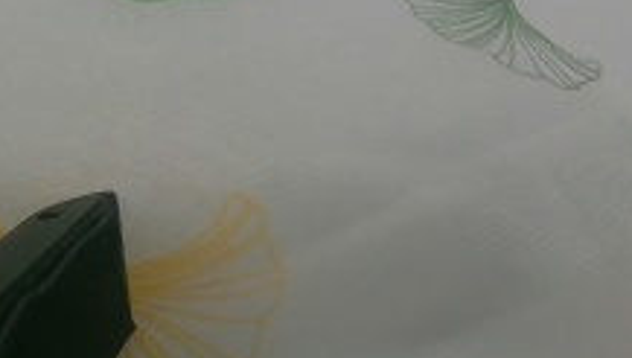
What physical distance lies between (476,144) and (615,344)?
0.180ft

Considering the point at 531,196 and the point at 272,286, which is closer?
the point at 272,286

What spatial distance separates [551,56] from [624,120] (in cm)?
2.5

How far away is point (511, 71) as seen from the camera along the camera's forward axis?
0.159m

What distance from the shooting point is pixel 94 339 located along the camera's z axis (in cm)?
8.4

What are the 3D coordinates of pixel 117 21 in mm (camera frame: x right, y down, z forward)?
(-44, -35, 141)

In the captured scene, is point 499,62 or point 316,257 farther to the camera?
point 499,62

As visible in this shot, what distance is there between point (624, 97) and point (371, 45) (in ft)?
0.229

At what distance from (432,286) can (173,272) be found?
0.177ft

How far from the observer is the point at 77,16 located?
0.139 meters

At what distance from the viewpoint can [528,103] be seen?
157mm

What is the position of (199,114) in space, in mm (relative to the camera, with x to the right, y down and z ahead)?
(-25, -14, 137)

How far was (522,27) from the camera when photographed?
165 mm

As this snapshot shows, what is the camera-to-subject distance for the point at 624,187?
15.5cm

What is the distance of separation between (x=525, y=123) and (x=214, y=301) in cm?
8.6

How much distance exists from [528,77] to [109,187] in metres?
0.105

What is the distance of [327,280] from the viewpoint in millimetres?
130

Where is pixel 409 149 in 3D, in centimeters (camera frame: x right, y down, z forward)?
(2.2, -0.7, 14.5)

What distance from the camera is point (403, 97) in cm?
14.9

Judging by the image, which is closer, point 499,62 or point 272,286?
point 272,286

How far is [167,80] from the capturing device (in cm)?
13.8
